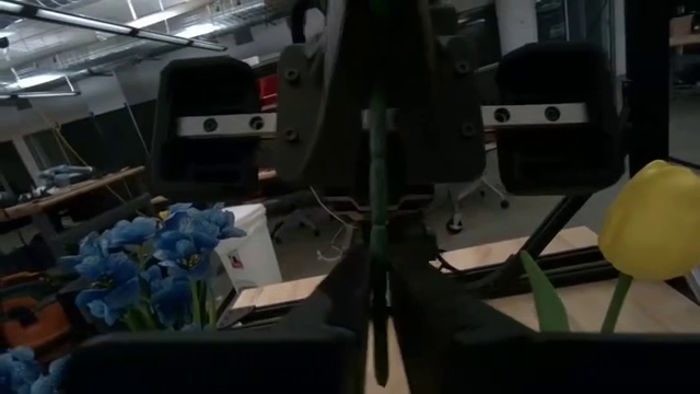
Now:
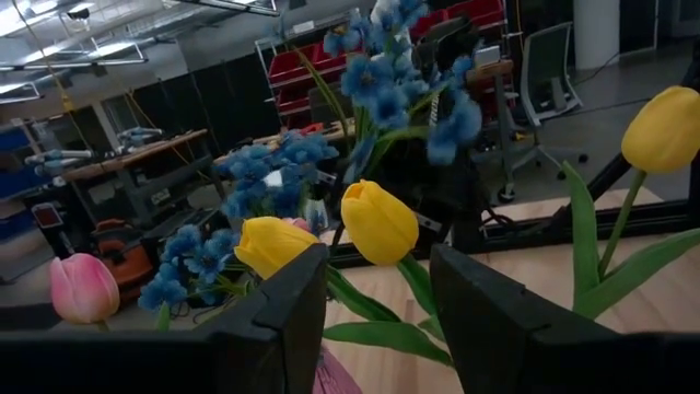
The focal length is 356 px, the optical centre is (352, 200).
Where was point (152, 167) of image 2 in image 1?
[79, 208]
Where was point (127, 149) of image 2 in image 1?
[47, 190]
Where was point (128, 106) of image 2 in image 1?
[57, 141]
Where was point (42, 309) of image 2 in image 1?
out of view
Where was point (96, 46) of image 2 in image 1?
[17, 77]
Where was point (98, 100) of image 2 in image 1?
[21, 134]
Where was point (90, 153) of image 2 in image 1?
[4, 194]
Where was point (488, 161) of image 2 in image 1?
[436, 193]
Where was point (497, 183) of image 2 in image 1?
[443, 216]
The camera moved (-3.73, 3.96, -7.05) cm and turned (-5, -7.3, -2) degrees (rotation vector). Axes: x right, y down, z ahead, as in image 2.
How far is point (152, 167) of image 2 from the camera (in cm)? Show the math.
Match in image 1: (79, 208)
Lens distortion: small
Corrected for the turn = (79, 208) rotated by (5, 7.3, 2) degrees = (145, 169)
Parallax in x = 145 - 152 = -7 px, too small to triangulate
Estimated depth ≈ 358.8 cm
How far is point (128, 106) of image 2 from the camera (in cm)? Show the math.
Match in image 1: (57, 141)
Lens distortion: small
Corrected for the turn = (57, 141) rotated by (5, 7.3, 2) degrees = (125, 106)
Parallax in x = 125 - 128 = -3 px, too small to triangulate
Estimated depth ≈ 465.4 cm
